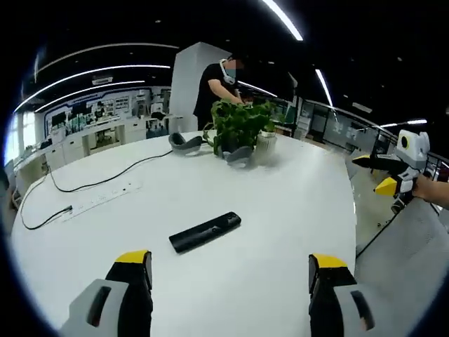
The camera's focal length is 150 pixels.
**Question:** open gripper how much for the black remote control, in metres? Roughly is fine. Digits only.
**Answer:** 0.04

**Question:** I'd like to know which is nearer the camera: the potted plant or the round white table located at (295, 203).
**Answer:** round white table

